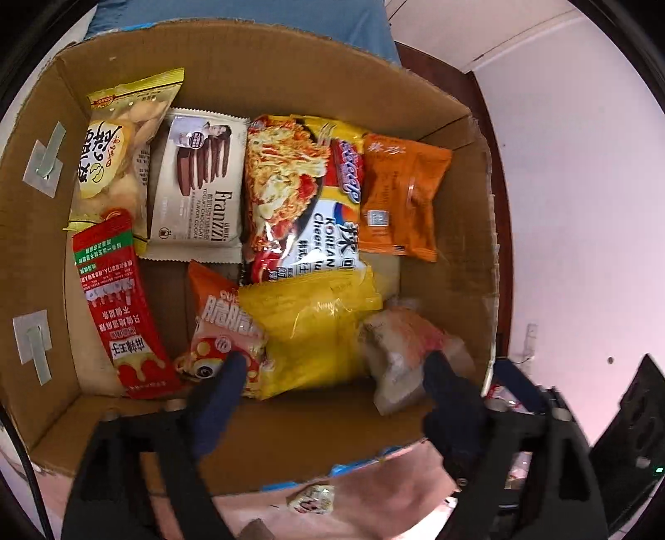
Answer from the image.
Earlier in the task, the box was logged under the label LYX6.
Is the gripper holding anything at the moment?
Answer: No, its fingers are apart with nothing held between them.
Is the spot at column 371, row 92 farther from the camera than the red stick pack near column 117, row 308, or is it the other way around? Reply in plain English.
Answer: It's the spot at column 371, row 92.
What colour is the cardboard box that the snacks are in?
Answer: Brown
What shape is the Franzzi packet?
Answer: It is roughly rectangular, with crimped ends.
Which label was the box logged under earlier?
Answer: It was LYX6.
